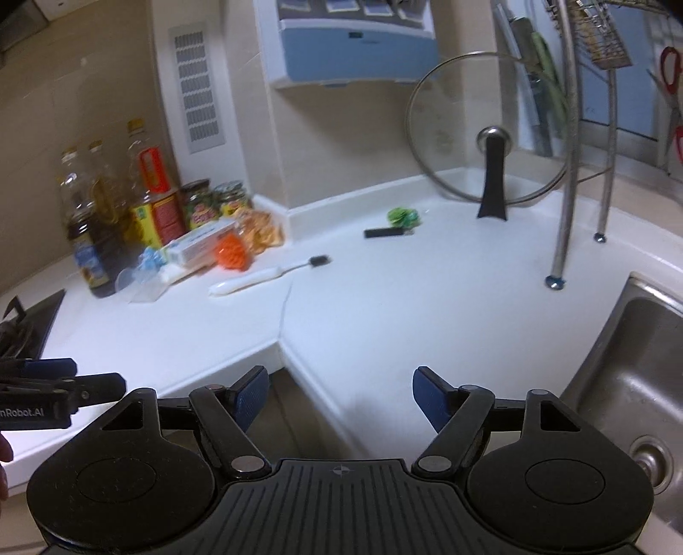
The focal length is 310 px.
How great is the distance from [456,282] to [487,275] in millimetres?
48

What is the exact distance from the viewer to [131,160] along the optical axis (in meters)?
0.48

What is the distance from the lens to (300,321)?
1.153 feet

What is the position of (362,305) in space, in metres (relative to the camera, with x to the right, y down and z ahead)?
(0.027, 0.013, 0.361)

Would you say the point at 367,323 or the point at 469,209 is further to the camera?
the point at 469,209

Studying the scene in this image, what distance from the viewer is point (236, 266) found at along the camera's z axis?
1.512ft

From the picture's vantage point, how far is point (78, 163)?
1.252ft

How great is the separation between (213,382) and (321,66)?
41.5 cm

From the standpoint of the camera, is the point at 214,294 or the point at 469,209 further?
the point at 469,209

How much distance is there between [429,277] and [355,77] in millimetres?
306

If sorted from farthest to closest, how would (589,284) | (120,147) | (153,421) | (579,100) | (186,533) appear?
(120,147) > (589,284) > (579,100) > (153,421) > (186,533)

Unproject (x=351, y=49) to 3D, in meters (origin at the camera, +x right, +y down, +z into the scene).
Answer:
(0.019, -0.352, 0.359)

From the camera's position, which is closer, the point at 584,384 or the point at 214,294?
the point at 584,384

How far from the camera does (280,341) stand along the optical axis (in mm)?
326

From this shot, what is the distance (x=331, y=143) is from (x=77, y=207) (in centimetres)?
46.1

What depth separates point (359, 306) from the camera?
361mm

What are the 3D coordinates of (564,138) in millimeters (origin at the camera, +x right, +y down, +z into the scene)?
(463, -319, 473)

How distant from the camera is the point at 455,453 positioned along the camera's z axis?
0.06 metres

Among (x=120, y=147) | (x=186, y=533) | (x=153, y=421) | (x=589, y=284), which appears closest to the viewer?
(x=186, y=533)

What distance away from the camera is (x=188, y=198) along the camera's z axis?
1.807 feet

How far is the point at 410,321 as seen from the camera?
32.7 centimetres

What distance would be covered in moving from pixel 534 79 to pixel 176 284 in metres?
0.79

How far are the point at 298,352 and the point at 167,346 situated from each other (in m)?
0.17
